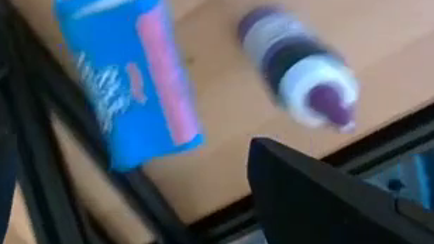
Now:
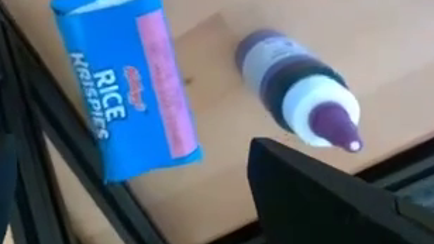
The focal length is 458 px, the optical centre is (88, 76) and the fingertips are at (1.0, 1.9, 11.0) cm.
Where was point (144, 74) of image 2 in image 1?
[144, 69]
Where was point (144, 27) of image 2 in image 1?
[143, 25]
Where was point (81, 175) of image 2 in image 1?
[92, 156]
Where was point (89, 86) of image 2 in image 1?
[93, 85]
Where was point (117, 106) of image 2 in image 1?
[120, 101]
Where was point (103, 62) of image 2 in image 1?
[105, 60]
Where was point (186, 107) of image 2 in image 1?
[187, 93]
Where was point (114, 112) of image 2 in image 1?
[117, 108]
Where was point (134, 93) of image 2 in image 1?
[136, 88]
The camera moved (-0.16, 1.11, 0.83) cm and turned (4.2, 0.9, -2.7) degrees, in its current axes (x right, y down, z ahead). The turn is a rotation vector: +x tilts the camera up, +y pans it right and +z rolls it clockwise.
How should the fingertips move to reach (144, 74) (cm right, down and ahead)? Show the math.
Same point in image 1: (144, 69)
Lens distortion: small
With the camera's turn undone = (144, 69) rotated by (-4.2, -0.9, 2.7) degrees = (136, 105)
Shift in y = 105 - 74 = 31 px
Pixels from centre = 105 - 76 = 29 px
Depth = (focal length * move down - pixels from centre * move ahead) / shift = (458 * 1.11 - 29 * 0.83) / 31 = (508.38 - 24.07) / 31 = 484.31 / 31 = 15.6 cm
Right of the camera = (x - centre x) * depth / focal length = (144 - 88) * 15.6 / 458 = 1.9 cm
Down from the camera = (y - centre y) * depth / focal length = (74 - 76) * 15.6 / 458 = -0.1 cm
From the fingertips = (right, down, depth) - fingertips = (1.9, -0.1, 15.6) - (1.0, 1.9, 11.0) = (0.9, -2.0, 4.6) cm
Would the fingertips close on that exact spot? no
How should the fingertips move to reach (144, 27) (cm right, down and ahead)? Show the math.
Same point in image 1: (143, 25)
Lens distortion: small
With the camera's turn undone = (143, 25) rotated by (-4.2, -0.9, 2.7) degrees = (137, 61)
Shift in y = 61 - 27 = 34 px
Pixels from centre = 61 - 76 = -15 px
Depth = (focal length * move down - pixels from centre * move ahead) / shift = (458 * 1.11 - (-15) * 0.83) / 34 = (508.38 - (-12.45)) / 34 = 520.83 / 34 = 15.3 cm
Right of the camera = (x - centre x) * depth / focal length = (144 - 88) * 15.3 / 458 = 1.9 cm
Down from the camera = (y - centre y) * depth / focal length = (27 - 76) * 15.3 / 458 = -1.6 cm
From the fingertips = (right, down, depth) - fingertips = (1.9, -1.6, 15.3) - (1.0, 1.9, 11.0) = (0.9, -3.5, 4.3) cm
Would the fingertips close on that exact spot? no
